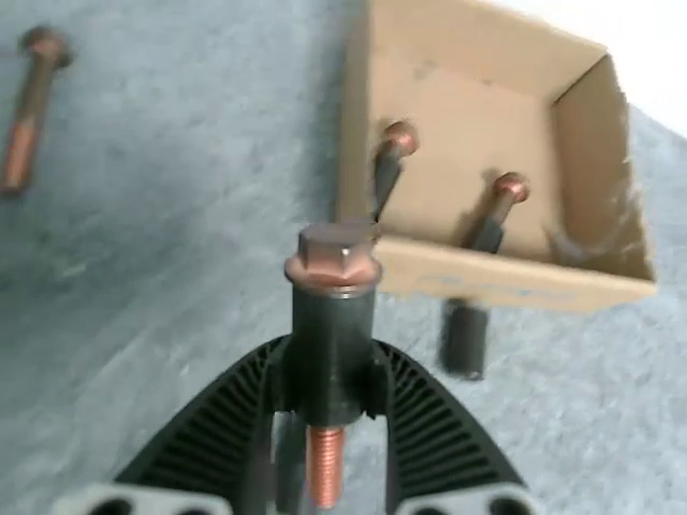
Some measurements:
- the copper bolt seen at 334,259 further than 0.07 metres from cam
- yes
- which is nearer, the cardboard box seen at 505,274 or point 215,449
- point 215,449
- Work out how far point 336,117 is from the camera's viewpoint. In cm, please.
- 27.7 centimetres
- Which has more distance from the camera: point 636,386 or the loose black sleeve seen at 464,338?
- point 636,386
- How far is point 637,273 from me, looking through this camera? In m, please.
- 0.251 metres
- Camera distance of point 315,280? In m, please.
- 0.099 metres
